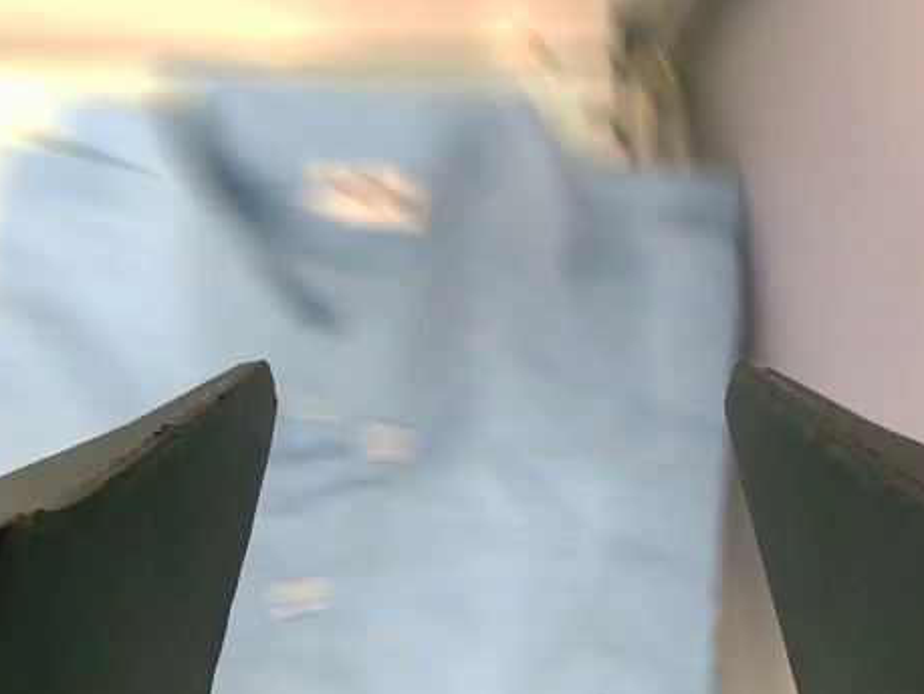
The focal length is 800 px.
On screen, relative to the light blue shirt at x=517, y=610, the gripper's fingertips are higher.
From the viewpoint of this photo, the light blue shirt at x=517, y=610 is 0.31m away.
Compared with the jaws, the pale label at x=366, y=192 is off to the left.
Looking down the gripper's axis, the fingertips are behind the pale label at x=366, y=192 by 0.16m.
